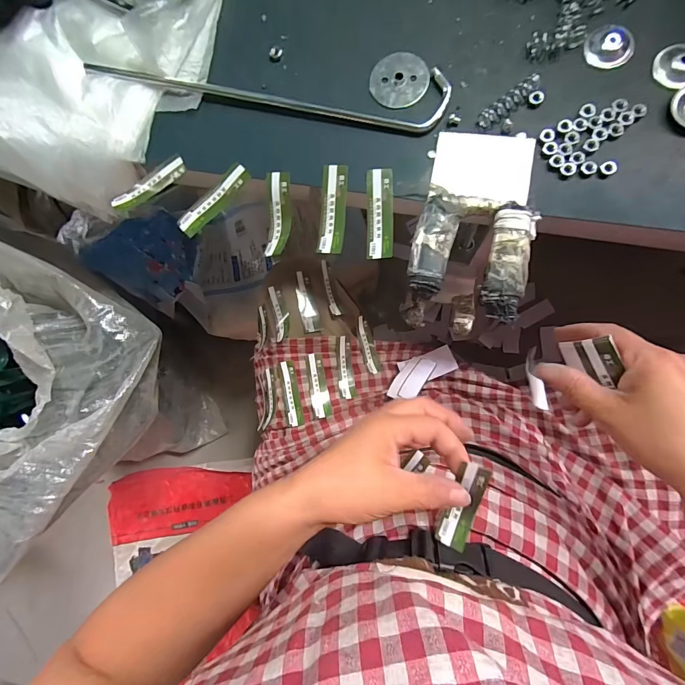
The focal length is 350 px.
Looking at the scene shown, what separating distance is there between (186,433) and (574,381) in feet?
2.61

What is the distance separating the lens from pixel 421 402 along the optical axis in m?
0.27

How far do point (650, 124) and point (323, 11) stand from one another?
0.900 feet

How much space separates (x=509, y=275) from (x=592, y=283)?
33.00 inches

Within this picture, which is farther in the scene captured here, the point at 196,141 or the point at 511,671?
the point at 196,141

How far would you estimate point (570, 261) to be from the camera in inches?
36.31

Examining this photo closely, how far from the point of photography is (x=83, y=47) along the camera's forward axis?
1.064ft

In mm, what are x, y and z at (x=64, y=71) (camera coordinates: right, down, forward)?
(-252, -245, 321)

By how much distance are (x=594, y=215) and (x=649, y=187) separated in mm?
40

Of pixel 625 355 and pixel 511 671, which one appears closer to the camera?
pixel 511 671

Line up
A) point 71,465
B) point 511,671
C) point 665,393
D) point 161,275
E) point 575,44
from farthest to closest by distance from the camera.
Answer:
point 161,275
point 71,465
point 575,44
point 665,393
point 511,671

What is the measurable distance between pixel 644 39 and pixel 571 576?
0.41 m

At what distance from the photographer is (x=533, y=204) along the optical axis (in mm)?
267

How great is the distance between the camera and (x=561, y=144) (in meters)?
0.27

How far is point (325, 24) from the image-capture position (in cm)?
30.0

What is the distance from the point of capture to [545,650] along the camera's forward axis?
0.17m

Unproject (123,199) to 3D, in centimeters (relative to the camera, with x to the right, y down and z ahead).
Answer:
(-19.7, -12.8, 31.7)

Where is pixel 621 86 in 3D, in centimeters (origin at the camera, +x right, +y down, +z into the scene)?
(20.9, -19.2, 26.5)

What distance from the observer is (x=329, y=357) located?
0.42m

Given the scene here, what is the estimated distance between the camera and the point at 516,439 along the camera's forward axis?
14.84 inches

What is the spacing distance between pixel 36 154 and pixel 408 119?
0.34 meters

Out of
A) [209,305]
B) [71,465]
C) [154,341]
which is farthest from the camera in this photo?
[209,305]

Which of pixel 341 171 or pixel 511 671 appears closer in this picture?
pixel 511 671
